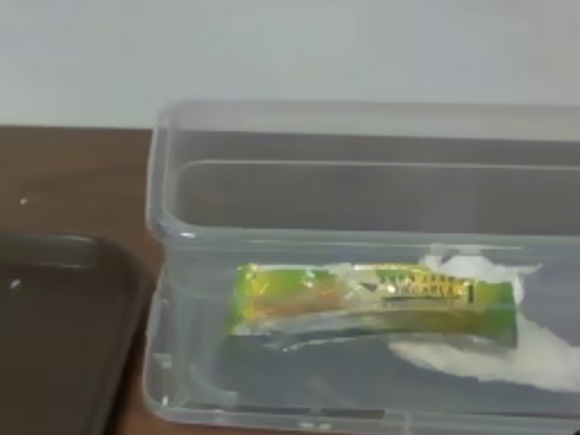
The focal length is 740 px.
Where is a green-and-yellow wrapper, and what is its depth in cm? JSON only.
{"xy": [340, 300], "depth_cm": 34.5}
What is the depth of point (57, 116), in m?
0.615
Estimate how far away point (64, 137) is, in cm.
60.7
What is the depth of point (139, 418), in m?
0.336
